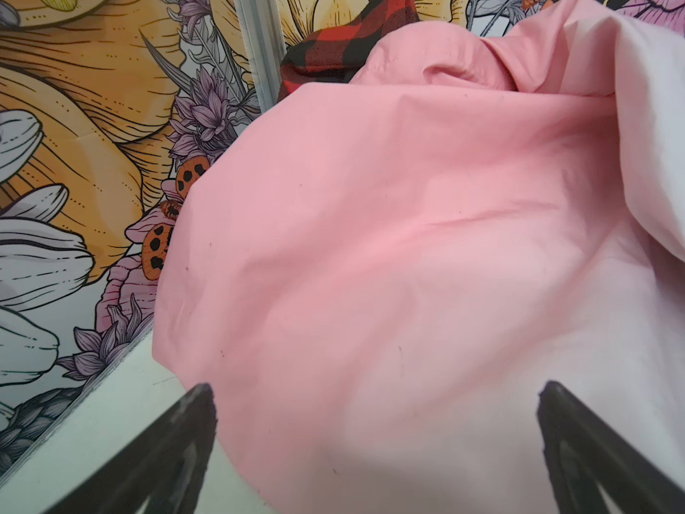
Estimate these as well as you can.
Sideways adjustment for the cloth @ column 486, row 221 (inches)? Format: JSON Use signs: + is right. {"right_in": 3.0}
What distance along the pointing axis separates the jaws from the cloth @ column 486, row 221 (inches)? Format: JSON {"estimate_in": 5.6}
